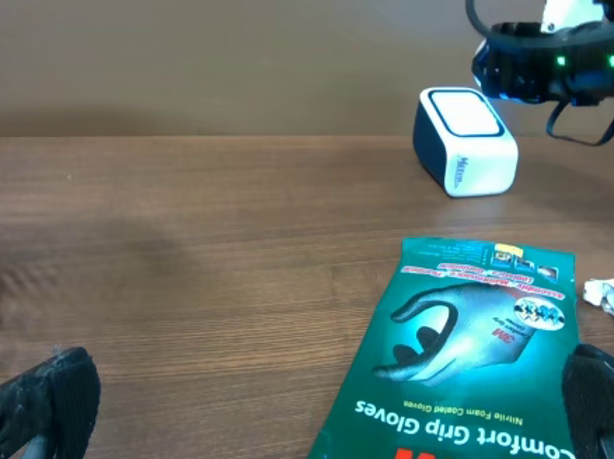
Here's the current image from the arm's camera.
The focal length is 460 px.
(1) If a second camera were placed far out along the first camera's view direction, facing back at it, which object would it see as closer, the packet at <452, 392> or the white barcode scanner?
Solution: The white barcode scanner.
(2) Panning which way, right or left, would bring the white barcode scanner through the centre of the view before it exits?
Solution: Right.
